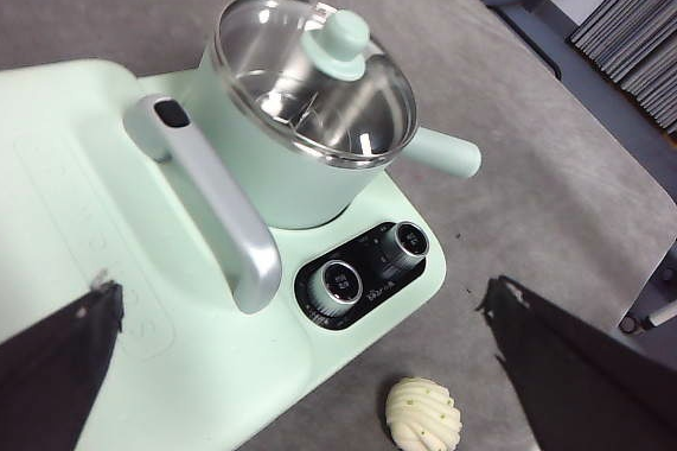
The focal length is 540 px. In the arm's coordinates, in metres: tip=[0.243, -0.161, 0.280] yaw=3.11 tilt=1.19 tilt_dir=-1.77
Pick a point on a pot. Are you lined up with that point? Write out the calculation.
Pot: pixel (291, 131)
Going straight down, the gripper lands: below the image
Error right in the image ≈ 0.030 m
Error up in the image ≈ 0.179 m
Image right, in the arm's axes = (cos(yaw), sin(yaw)) = (cos(3.11), sin(3.11)) = (-1.000, 0.032)
Image up, in the arm's axes = (-sin(yaw), cos(yaw)) = (-0.032, -1.000)
Move = error right × image right + error up × image up = 0.030 × (-1.000, 0.032) + 0.179 × (-0.032, -1.000) = (-0.036, -0.178) m
Target = tip + move = (0.243, -0.161) + (-0.036, -0.178) = (0.207, -0.339) m
Distance to move = √((-0.036)² + (-0.178)²) = 0.182 m
Lined up (within 0.02 m)? 0.182 ≥ 0.02, so no
